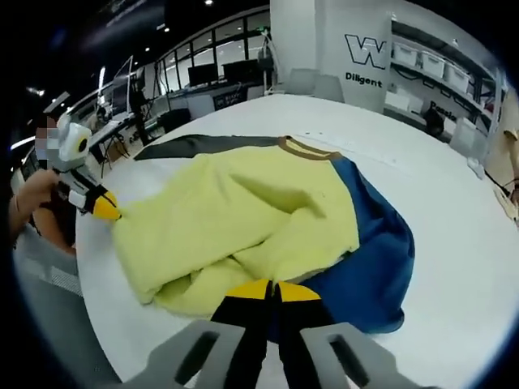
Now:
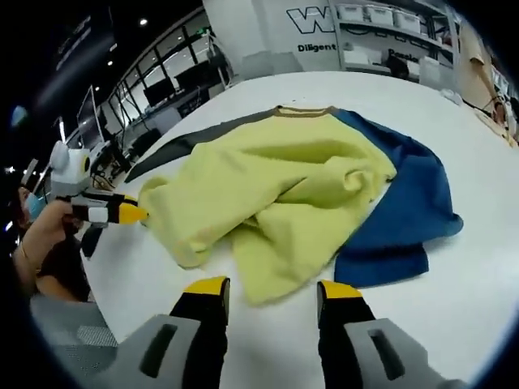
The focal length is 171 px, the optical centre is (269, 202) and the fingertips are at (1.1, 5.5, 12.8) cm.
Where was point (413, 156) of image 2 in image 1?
[389, 234]
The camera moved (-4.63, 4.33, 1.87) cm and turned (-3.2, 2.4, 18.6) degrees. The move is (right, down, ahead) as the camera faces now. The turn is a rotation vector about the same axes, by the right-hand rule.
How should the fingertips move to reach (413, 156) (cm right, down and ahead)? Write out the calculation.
Match in image 1: (389, 234)
Lens distortion: too large to triangulate
Depth by eye ≈ 15.7 cm
Right of the camera ≈ 18.7 cm
Down from the camera ≈ -6.1 cm
From the fingertips = (right, down, depth) - fingertips = (18.7, -6.1, 15.7) - (1.1, 5.5, 12.8) = (17.6, -11.6, 2.9) cm
Between the fingers? no
